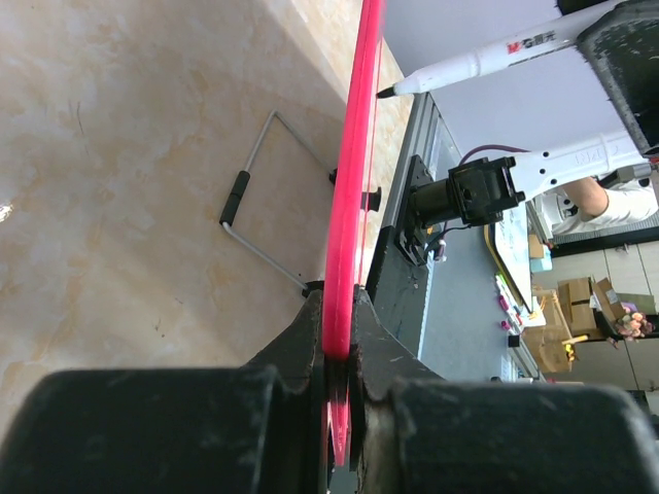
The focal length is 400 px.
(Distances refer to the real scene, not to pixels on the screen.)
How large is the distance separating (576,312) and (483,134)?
3.139m

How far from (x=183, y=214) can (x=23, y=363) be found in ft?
0.434

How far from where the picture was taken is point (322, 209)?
0.435m

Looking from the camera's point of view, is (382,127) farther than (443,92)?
No

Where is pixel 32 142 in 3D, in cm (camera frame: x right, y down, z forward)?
(-16.8, -5.9, 22.1)

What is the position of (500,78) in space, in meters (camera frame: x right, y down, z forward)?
(0.314, -0.320, 0.754)

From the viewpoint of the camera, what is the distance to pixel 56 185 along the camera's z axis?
0.227 metres

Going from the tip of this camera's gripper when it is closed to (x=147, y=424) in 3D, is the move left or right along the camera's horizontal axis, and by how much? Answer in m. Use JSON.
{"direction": "left", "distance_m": 0.016}

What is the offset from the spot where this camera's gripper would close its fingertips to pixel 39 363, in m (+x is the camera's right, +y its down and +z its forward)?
(-0.153, 0.041, 0.056)

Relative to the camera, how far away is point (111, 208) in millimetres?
250

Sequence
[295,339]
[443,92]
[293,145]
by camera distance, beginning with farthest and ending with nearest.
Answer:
[443,92] → [293,145] → [295,339]

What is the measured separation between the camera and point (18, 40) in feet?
0.741

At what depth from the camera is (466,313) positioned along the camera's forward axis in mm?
722

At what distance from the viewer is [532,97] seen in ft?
2.526

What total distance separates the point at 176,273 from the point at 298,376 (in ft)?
0.754

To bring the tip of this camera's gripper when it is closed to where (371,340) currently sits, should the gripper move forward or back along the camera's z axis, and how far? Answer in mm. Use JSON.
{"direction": "back", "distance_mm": 54}

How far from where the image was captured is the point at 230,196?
329 mm

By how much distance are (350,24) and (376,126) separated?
153 mm

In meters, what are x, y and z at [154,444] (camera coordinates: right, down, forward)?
(-0.014, 0.015, 0.031)

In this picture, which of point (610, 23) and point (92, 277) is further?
point (92, 277)

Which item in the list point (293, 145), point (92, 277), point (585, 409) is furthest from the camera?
point (293, 145)

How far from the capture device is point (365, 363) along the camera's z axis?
0.080m

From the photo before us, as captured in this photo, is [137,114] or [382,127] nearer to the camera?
[137,114]

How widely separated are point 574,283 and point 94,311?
4.025 m

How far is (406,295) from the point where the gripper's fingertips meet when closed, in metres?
0.410

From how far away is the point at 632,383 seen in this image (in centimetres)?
316.0

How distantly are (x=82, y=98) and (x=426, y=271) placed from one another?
0.489 meters
